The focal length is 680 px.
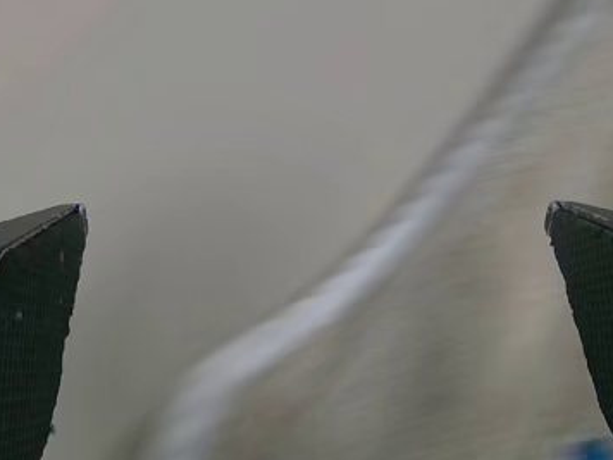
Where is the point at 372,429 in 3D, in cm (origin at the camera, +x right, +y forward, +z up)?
(1.4, 15.3, -4.3)

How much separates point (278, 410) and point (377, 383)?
23mm

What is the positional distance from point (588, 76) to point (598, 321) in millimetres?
107

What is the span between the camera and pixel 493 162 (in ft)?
0.576

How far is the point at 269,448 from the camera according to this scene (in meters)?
0.154

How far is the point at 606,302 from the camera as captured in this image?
93 mm

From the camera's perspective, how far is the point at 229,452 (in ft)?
0.507

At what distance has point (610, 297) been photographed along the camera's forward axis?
9.2 centimetres

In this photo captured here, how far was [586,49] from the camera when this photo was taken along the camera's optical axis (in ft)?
0.610

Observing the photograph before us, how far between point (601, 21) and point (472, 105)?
0.044m

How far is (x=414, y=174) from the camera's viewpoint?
17.9 centimetres

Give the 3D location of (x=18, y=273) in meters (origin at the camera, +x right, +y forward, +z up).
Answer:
(-0.033, 0.077, -0.005)

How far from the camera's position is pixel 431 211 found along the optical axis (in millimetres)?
173

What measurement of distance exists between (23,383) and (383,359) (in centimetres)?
9.7

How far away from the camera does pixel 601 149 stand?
170 millimetres

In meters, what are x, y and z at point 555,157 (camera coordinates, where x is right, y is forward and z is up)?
(0.062, 0.172, 0.018)
